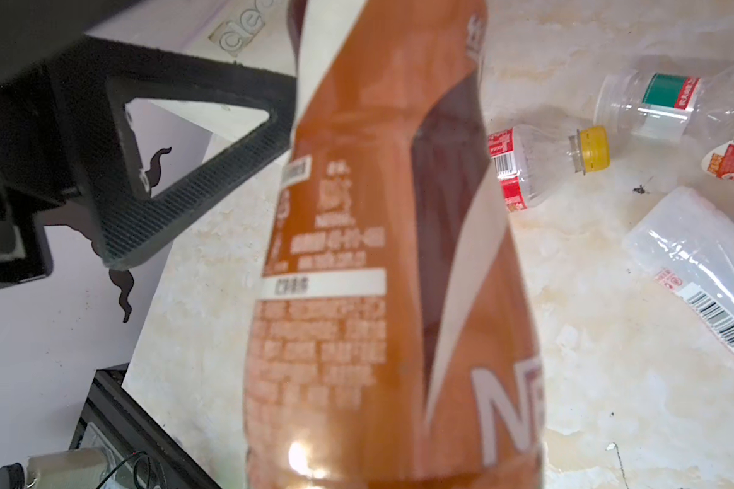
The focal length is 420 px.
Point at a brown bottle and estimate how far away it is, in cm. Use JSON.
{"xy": [394, 377], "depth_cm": 5.7}
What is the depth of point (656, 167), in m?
0.323
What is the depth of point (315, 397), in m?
0.058
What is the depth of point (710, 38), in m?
0.319
